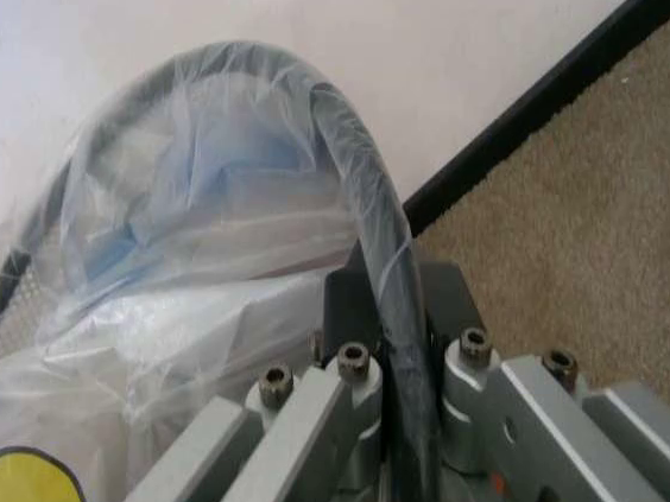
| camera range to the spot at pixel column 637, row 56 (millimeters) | 433 |
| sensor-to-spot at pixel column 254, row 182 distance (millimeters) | 158 |
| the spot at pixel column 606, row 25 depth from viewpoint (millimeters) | 419 |
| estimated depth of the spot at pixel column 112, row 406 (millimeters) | 154 |
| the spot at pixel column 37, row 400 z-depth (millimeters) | 153 |
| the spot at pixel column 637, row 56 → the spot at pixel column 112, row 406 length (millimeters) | 560 |
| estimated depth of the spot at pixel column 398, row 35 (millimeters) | 378 |
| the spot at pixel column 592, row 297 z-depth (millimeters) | 381 |
